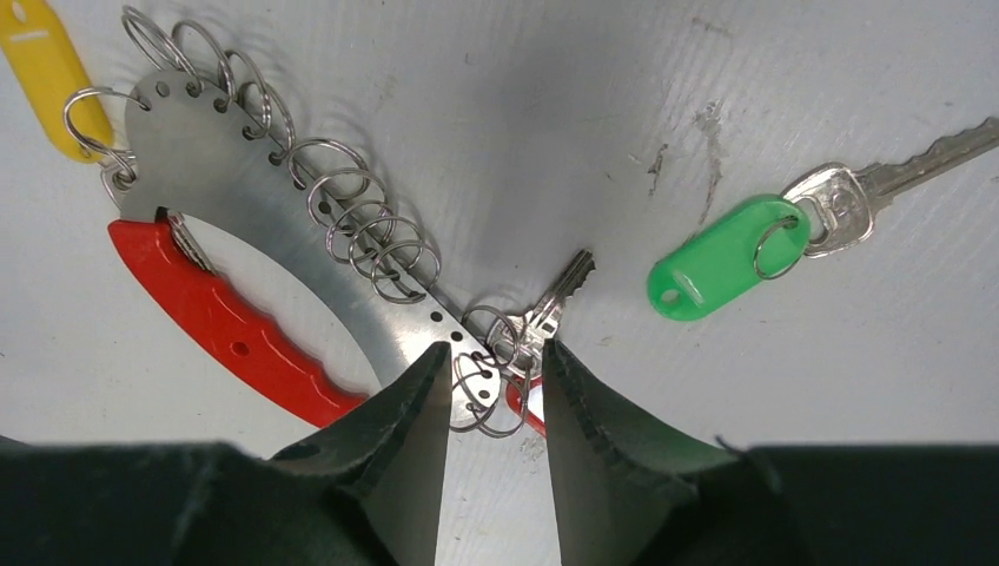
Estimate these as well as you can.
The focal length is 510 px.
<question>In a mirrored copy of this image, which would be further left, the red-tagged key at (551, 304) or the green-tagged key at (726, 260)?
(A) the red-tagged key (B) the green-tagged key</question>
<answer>(B) the green-tagged key</answer>
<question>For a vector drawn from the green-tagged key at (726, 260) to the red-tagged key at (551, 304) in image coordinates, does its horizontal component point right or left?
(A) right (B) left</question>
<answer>(B) left</answer>
